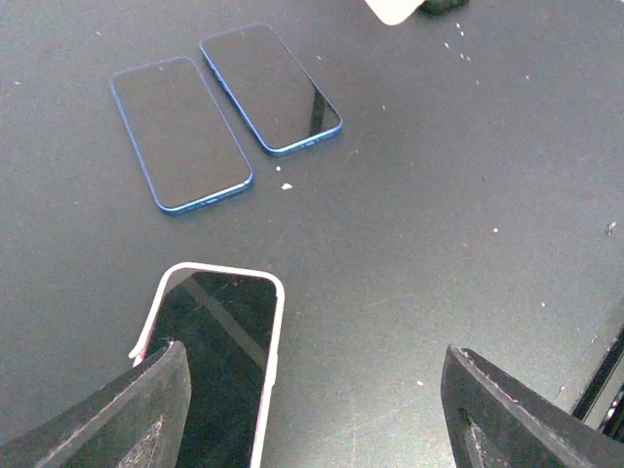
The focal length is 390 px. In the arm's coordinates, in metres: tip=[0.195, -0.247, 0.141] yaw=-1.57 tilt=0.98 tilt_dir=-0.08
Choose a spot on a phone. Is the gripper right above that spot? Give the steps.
Phone: pixel (289, 116)
Where the gripper would land: (289, 419)
Error right in the image: about -0.010 m
Error up in the image: about 0.223 m
Image right, in the arm's axes = (cos(yaw), sin(yaw)) = (cos(-1.57), sin(-1.57)) = (0.001, -1.000)
Image up, in the arm's axes = (-sin(yaw), cos(yaw)) = (1.000, 0.001)
Move = error right * image right + error up * image up = -0.010 * (0.001, -1.000) + 0.223 * (1.000, 0.001) = (0.223, 0.010) m
Goal = tip + move = (0.195, -0.247) + (0.223, 0.010) = (0.418, -0.237) m
Distance to move = sqrt(0.223^2 + 0.010^2) = 0.223 m
Lined up (within 0.02 m)? 0.223 >= 0.02, so no
